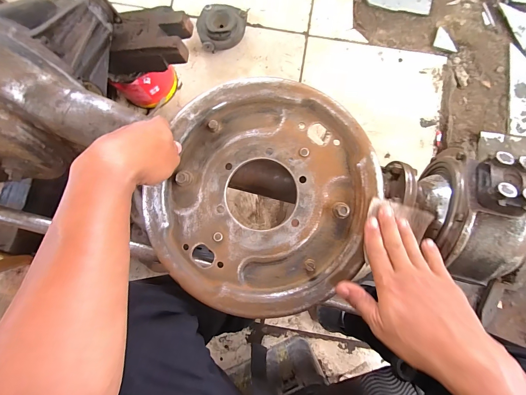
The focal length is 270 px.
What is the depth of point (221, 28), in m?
0.713
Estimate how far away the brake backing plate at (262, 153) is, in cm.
34.2
